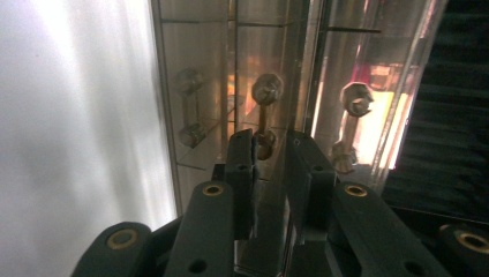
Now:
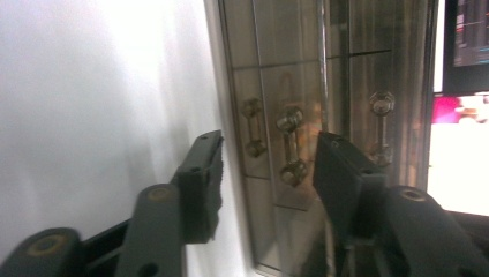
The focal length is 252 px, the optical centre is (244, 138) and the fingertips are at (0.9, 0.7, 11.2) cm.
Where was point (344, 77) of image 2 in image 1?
[316, 57]
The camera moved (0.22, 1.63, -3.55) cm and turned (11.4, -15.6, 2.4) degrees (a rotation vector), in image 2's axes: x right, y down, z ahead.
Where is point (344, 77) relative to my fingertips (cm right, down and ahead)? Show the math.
Same point in image 1: (316, 57)
Lens distortion: small
Without the rotation = (316, 57) rotated by (-11.4, 15.6, -2.4) degrees = (390, 99)
Shift in x = 390 - 344 = 46 px
Pixels from centre = 390 - 244 = 146 px
Depth = (focal length * move right - pixels from centre * move ahead) / shift = (252 * 0.22 - 146 * (-3.55)) / 46 = (55.44 - (-518.3)) / 46 = 573.74 / 46 = 12.5 cm
Right of the camera = (x - centre x) * depth / focal length = (344 - 244) * 12.5 / 252 = 5.0 cm
Down from the camera = (y - centre y) * depth / focal length = (77 - 138) * 12.5 / 252 = -3.0 cm
Offset = (right, down, depth) - fingertips = (5.0, -3.0, 12.5) - (0.9, 0.7, 11.2) = (4.1, -3.7, 1.3) cm
Is that point where the fingertips would close? no
